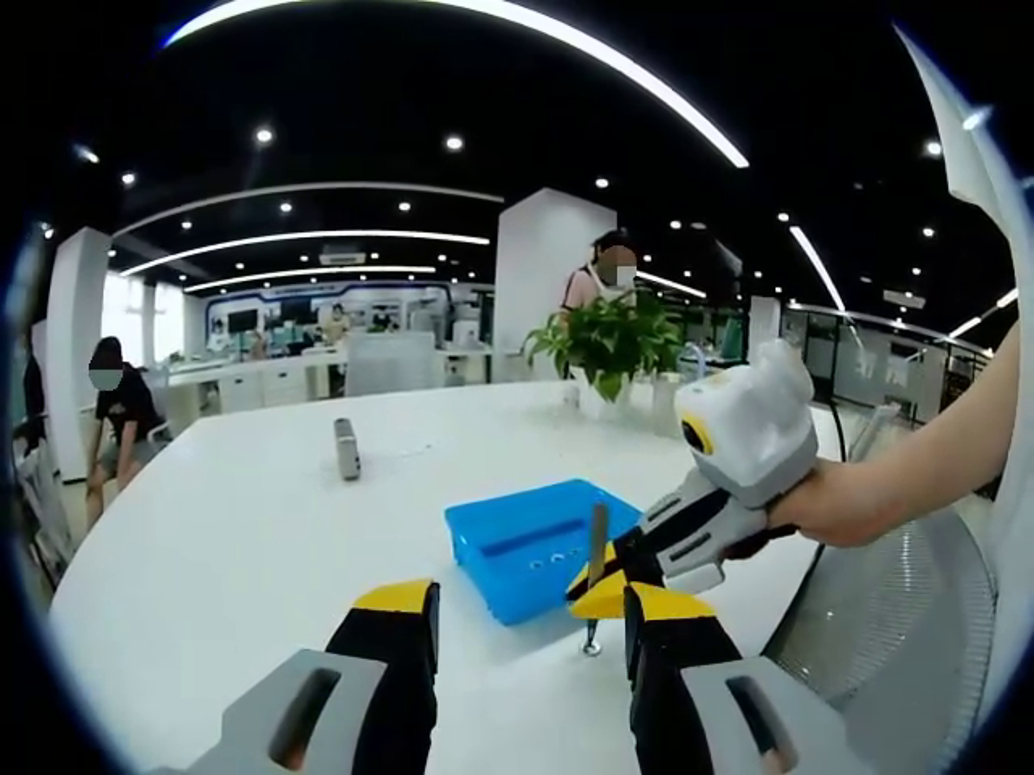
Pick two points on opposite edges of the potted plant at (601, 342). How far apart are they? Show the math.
True size ~ 21.4 cm
Endpoints: (580, 309), (628, 385)
Size in the image = sqrt((628 - 580)**2 + (385 - 309)**2) = 90 px
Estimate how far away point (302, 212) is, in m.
2.95
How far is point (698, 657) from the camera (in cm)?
6.0
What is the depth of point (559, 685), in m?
0.18
